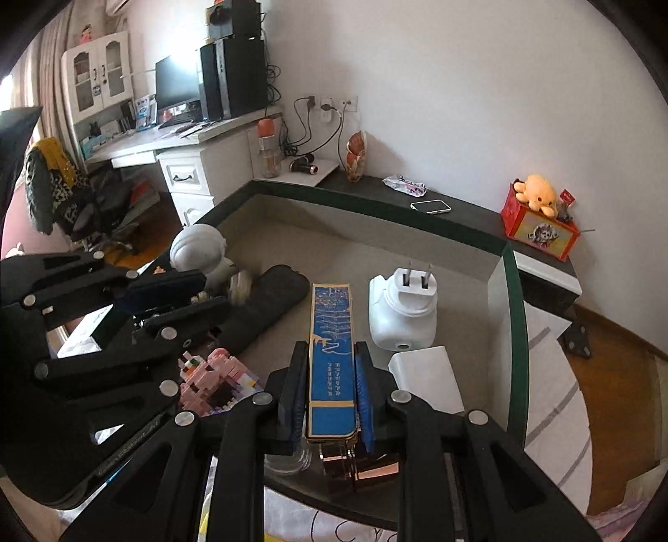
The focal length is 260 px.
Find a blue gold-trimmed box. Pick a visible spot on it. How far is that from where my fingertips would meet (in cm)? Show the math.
Where the fingertips would meet: pixel (330, 356), depth ≈ 12.9 cm
Blue gold-trimmed box: pixel (332, 418), depth ≈ 8.4 cm
Ahead = object depth - fingertip depth = 8.4 - 12.9 = -4.5 cm
Right of the fingertips ≈ 0.0 cm
Down from the fingertips ≈ 1.1 cm
Distance = √(ahead² + right² + down²) = √((-4.5)² + 0.0² + 1.1²) = 4.6 cm
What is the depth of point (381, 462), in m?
0.099
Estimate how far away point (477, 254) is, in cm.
21.9
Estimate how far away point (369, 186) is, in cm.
103.4
